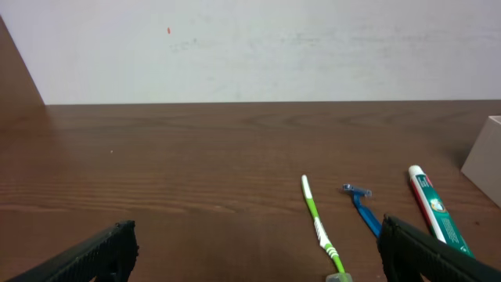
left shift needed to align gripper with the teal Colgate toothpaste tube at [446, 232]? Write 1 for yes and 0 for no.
0
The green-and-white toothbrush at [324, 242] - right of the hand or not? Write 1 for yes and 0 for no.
1
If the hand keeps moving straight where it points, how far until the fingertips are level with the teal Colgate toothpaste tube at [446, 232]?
Roughly 12.9 cm ahead of the tips.
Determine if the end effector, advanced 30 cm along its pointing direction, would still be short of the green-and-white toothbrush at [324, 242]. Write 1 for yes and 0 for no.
0
